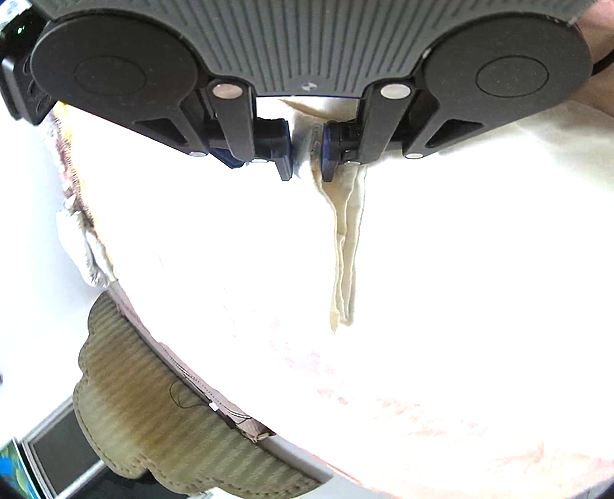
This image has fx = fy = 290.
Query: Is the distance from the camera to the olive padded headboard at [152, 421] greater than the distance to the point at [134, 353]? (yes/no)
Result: no
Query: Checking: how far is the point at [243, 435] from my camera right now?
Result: about 1155 mm
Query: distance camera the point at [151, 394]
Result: about 1314 mm
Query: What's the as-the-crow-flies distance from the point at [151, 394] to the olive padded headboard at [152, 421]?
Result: about 189 mm
